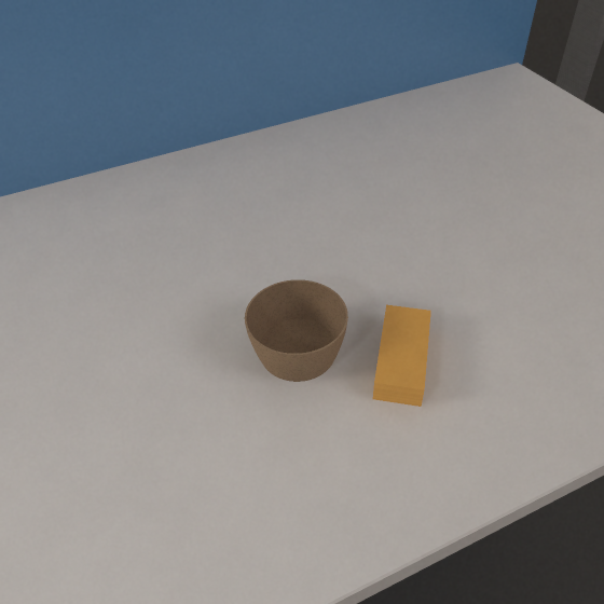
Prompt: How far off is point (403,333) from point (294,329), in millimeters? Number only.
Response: 119

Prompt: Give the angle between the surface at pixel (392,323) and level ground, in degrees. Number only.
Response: 0

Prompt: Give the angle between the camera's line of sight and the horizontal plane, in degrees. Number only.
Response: 45

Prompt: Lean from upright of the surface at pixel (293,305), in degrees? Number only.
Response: 13

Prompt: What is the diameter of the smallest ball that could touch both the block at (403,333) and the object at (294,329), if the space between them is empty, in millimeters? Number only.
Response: 38

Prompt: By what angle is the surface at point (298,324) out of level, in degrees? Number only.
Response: 2

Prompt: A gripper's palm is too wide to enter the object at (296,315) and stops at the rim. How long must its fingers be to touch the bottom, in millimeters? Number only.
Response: 49

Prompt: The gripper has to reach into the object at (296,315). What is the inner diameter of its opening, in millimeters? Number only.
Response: 100

